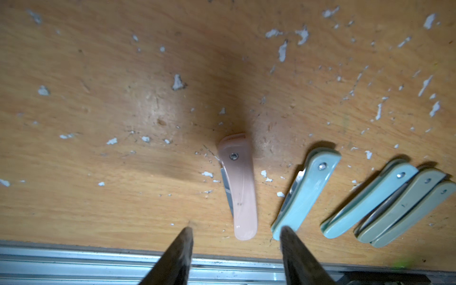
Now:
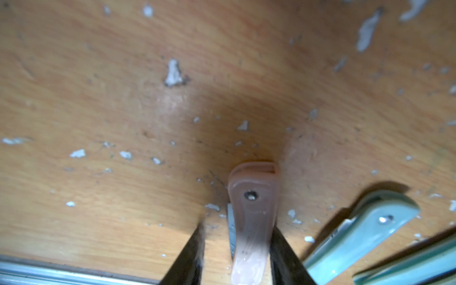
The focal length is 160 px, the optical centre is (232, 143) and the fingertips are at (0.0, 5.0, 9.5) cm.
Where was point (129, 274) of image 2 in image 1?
[143, 249]
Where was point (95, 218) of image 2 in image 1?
[119, 195]
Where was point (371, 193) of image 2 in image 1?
[312, 150]
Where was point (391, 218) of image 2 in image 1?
[325, 165]
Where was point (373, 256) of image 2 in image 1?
[329, 204]
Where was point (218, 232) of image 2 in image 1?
[213, 196]
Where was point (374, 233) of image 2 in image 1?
[318, 178]
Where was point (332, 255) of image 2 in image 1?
[296, 202]
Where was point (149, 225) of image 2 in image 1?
[161, 196]
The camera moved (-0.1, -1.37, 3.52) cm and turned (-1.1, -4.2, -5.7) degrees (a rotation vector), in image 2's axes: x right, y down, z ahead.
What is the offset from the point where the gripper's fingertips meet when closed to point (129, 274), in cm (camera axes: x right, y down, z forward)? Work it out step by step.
Match in image 1: (143, 249)
Lens distortion: small
Without the rotation = (143, 249) rotated by (1.1, 4.2, 5.7) degrees = (149, 232)
Disparity in y = 232 - 274 = -42 px
Pixels from centre = 232 - 143 = 89 px
Depth = (focal length * move down - pixels from centre * move ahead) / disparity = (160 * (-1.37) - 89 * 3.52) / (-42) = (-219.2 - 313.28) / (-42) = -532.48 / (-42) = 12.7 cm
Right of the camera ~ -8.2 cm
Down from the camera ~ 9.8 cm
From the fingertips = (right, down, depth) - fingertips = (-8.2, 9.8, 12.7) - (0.0, 5.0, 9.5) = (-8.2, 4.8, 3.2) cm
Between the fingers? no
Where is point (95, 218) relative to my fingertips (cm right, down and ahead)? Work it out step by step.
Match in image 1: (119, 195)
Lens distortion: small
Without the rotation = (119, 195) rotated by (1.1, 4.2, 5.7) degrees = (132, 179)
Disparity in y = 179 - 218 = -39 px
Pixels from centre = 179 - 143 = 36 px
Depth = (focal length * move down - pixels from centre * move ahead) / disparity = (160 * (-1.37) - 36 * 3.52) / (-39) = (-219.2 - 126.72) / (-39) = -345.92 / (-39) = 8.9 cm
Right of the camera ~ -7.6 cm
Down from the camera ~ 3.9 cm
From the fingertips = (right, down, depth) - fingertips = (-7.6, 3.9, 8.9) - (0.0, 5.0, 9.5) = (-7.6, -1.1, -0.6) cm
Between the fingers? no
